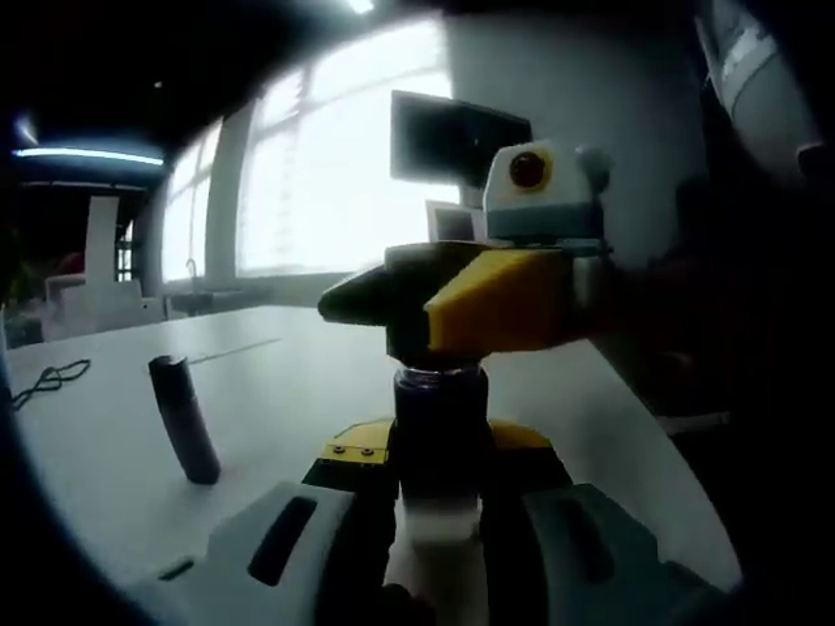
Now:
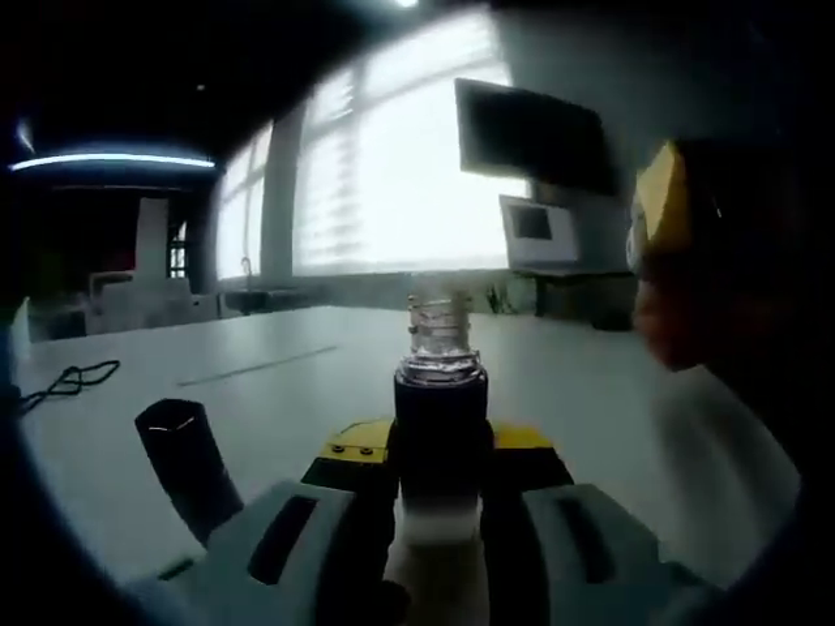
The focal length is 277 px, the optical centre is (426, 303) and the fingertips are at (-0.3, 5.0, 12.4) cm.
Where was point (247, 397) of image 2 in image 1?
[207, 395]
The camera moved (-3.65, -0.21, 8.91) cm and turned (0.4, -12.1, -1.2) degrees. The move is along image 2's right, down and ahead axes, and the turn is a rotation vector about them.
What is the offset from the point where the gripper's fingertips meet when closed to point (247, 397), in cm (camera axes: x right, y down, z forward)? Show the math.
In image 1: (207, 395)
Lens distortion: too large to triangulate
Depth by eye ≈ 24.5 cm
Right of the camera ≈ -19.6 cm
Down from the camera ≈ 10.3 cm
From the fingertips = (right, down, depth) - fingertips = (-19.6, 10.3, 24.5) - (-0.3, 5.0, 12.4) = (-19.3, 5.3, 12.1) cm
Between the fingers? no
